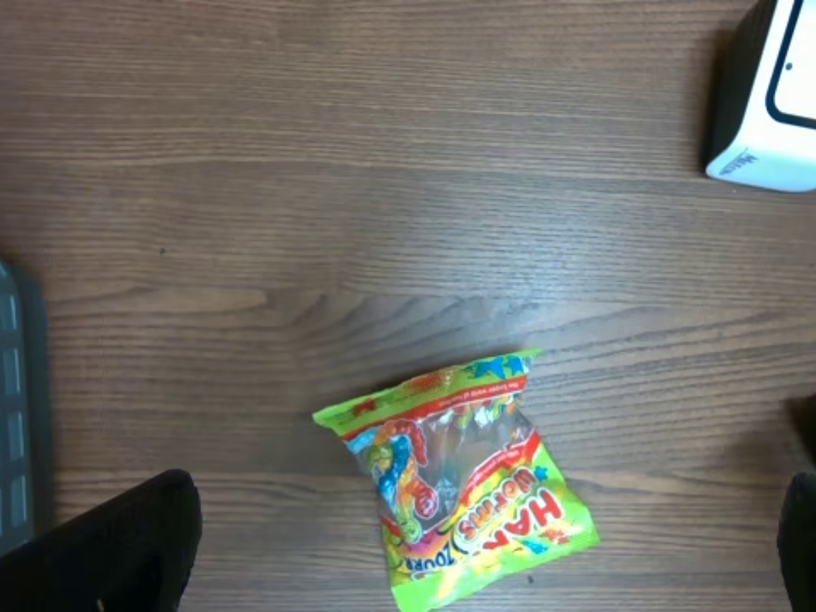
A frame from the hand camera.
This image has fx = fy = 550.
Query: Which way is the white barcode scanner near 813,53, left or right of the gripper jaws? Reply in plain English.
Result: To line up with the white barcode scanner near 813,53, the gripper must shift right.
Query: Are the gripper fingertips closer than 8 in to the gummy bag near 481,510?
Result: No.
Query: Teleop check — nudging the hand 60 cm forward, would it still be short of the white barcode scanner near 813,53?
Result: No.
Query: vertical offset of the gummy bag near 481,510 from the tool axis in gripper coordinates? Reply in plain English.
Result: In the gripper's frame, the vertical correction needed to align with the gummy bag near 481,510 is 7.9 in down.
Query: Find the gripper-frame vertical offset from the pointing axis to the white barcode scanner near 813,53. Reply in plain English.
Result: The up/down offset of the white barcode scanner near 813,53 from the tool axis, in the tool frame, is 2.5 in up.
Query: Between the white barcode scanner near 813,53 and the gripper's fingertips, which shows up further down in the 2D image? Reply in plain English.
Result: In the 2D image, the gripper's fingertips appear further down.
